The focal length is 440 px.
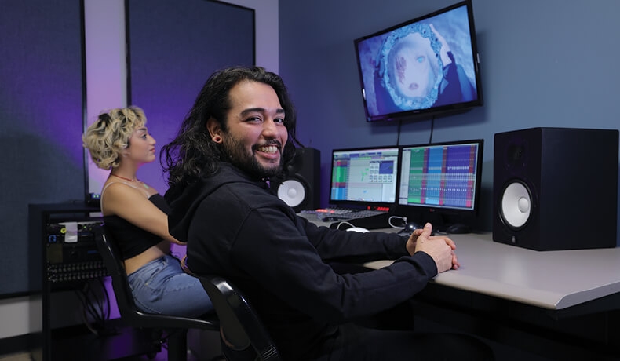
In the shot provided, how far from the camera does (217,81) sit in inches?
47.5

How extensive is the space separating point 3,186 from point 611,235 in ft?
9.43

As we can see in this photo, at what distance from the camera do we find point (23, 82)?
2.50m

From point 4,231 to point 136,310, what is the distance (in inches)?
57.3

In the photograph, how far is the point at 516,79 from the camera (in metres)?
1.83

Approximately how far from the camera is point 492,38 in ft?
6.31

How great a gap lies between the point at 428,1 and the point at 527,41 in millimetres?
594

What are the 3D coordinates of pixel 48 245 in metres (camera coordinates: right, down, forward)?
(-1.29, 0.32, 2.18)

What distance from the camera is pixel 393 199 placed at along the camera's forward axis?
215 cm

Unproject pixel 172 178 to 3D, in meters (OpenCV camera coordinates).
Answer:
(-0.36, -0.01, 1.16)

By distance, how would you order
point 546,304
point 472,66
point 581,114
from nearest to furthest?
point 546,304 → point 581,114 → point 472,66

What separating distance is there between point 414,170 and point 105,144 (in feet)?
4.84

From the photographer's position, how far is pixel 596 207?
55.9 inches

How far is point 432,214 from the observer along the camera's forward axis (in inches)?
81.4

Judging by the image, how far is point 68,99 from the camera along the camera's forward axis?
103 inches

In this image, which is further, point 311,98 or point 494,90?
point 311,98

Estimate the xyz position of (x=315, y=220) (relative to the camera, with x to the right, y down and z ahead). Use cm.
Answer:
(2, 19, 205)

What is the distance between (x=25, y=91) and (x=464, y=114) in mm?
2385

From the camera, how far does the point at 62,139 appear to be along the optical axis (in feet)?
8.54

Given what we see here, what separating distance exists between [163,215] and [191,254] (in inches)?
32.9

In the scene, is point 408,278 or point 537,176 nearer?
point 408,278

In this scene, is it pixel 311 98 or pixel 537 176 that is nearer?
pixel 537 176

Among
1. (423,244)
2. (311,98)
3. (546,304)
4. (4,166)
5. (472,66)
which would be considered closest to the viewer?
(546,304)
